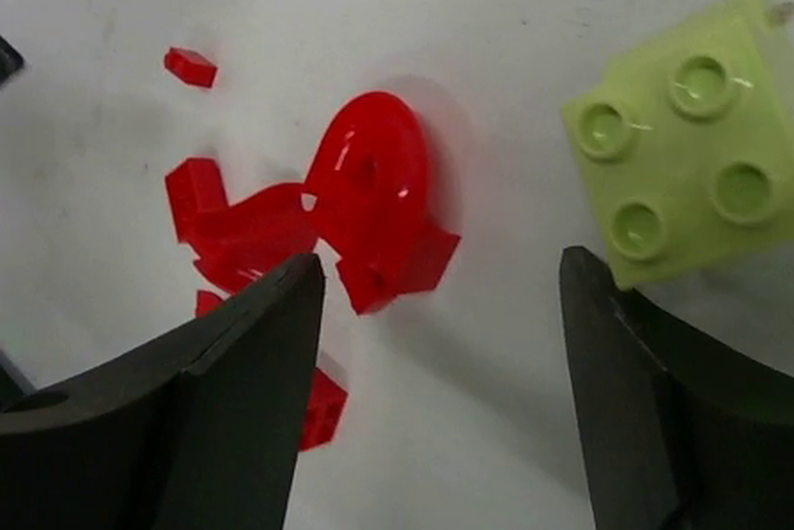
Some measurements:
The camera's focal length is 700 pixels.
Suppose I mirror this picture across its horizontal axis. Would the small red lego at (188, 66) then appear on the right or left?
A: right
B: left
B
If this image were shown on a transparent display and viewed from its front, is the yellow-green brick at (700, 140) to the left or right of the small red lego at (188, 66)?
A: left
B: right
B
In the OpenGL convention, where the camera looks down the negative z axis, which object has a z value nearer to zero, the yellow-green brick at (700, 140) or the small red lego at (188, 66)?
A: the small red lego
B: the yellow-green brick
B
